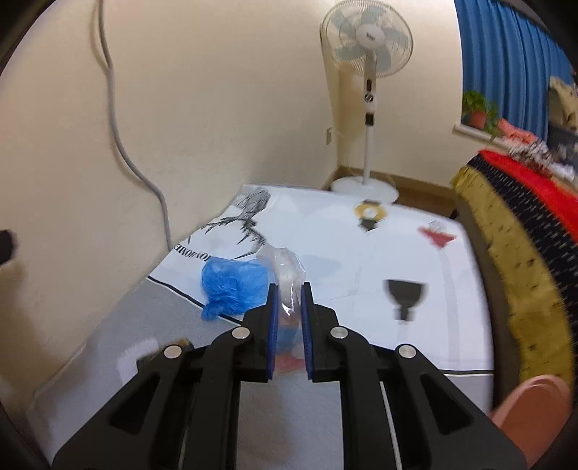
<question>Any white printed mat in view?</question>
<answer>yes</answer>
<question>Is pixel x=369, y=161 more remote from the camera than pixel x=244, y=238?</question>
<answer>yes</answer>
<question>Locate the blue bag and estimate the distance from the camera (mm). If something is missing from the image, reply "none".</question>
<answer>x=235, y=285, 250 mm</answer>
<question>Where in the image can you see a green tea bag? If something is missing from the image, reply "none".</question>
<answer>none</answer>
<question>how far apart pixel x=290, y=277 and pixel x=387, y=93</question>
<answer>1352 mm</answer>
